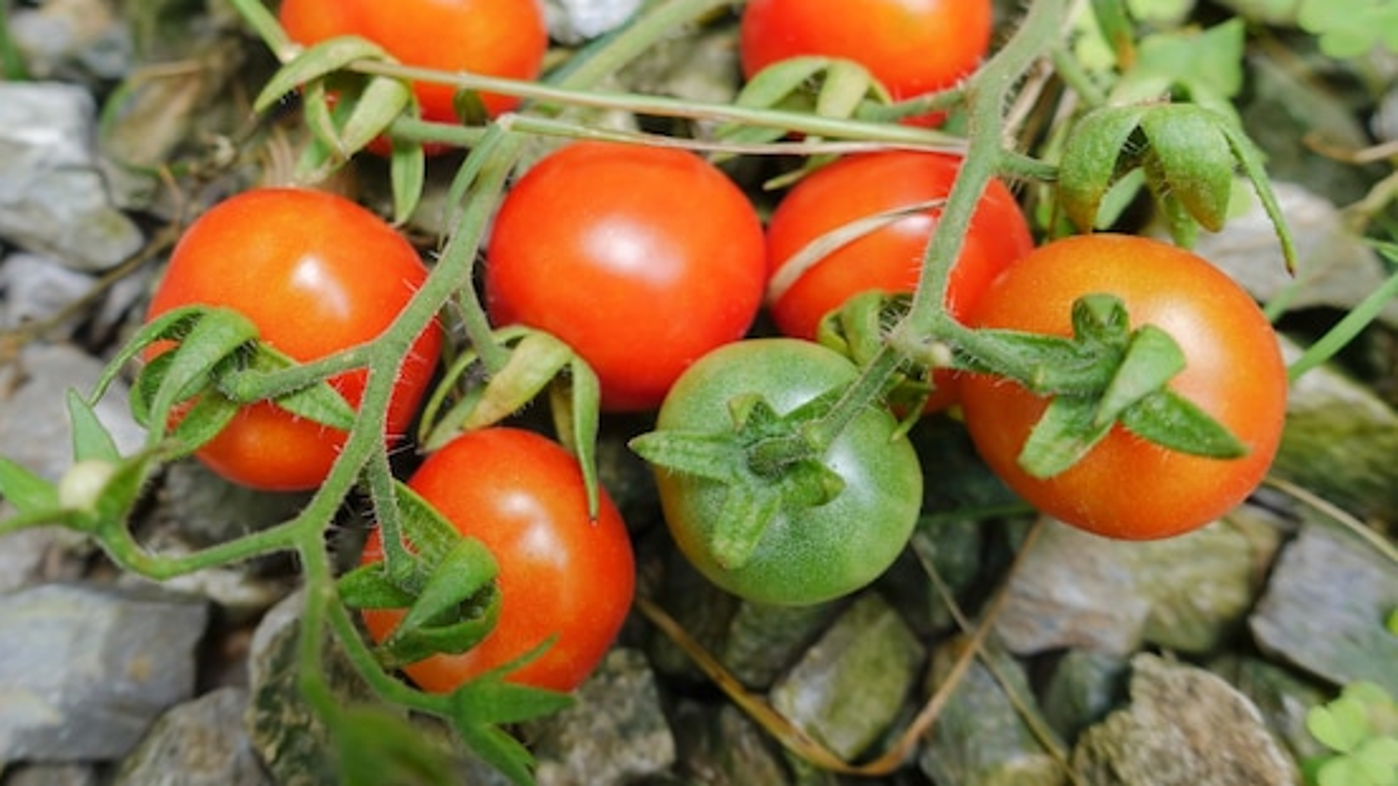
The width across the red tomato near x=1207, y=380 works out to 31 millimeters.
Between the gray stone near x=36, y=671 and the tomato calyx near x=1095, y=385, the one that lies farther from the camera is the gray stone.
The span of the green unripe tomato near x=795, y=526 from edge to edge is 28 millimeters.
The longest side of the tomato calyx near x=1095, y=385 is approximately 28 millimeters.
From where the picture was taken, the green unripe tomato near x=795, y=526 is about 153 millimeters away.
